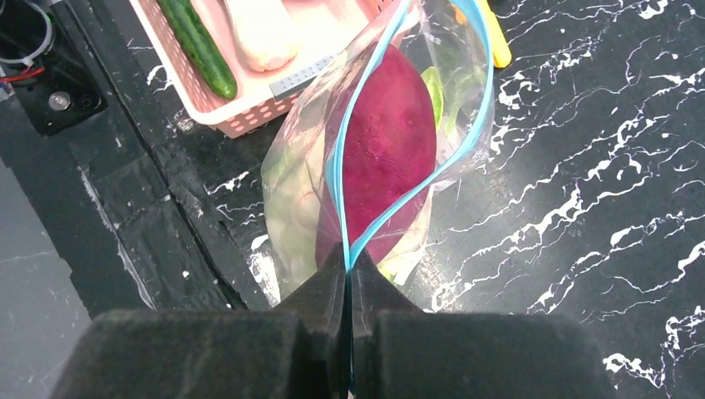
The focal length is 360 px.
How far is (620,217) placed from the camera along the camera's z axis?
0.368 metres

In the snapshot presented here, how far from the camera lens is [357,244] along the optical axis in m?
0.115

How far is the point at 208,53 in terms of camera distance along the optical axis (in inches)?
13.15

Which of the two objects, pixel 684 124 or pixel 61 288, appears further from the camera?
pixel 684 124

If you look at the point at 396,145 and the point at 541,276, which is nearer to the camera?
the point at 396,145

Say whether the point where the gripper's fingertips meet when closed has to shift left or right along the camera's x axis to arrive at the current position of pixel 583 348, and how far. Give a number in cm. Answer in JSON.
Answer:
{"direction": "right", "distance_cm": 2.3}

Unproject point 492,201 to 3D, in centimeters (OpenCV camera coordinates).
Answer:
(14.1, -0.2, 36.5)

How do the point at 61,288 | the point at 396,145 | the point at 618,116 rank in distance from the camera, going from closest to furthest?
the point at 396,145, the point at 61,288, the point at 618,116

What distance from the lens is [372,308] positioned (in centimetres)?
8.2

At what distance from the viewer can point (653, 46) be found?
1.276 ft

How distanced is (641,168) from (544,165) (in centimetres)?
10.5

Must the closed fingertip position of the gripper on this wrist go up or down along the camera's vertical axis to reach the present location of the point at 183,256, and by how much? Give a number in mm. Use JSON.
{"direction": "down", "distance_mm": 33}

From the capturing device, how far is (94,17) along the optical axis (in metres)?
0.375

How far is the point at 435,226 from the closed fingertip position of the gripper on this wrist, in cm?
22.7

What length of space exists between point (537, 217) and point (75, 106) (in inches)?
18.87

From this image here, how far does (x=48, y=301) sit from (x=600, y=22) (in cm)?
63.4

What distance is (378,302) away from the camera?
8.6 centimetres

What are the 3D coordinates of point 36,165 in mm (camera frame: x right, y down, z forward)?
(-313, -38, 352)

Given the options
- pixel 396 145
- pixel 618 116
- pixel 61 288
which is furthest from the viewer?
pixel 618 116

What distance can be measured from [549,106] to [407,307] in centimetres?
37.4

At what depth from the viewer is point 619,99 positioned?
0.381 m

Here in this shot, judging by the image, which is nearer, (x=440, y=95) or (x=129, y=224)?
(x=440, y=95)

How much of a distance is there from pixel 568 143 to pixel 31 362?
1.860ft

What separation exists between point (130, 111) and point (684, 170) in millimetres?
580

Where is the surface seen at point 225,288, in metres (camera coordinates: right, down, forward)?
(-0.124, 0.083, 0.351)

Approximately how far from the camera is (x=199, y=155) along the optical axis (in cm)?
36.1

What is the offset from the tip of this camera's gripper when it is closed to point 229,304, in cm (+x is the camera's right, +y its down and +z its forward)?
(-11.9, 7.9, 20.0)
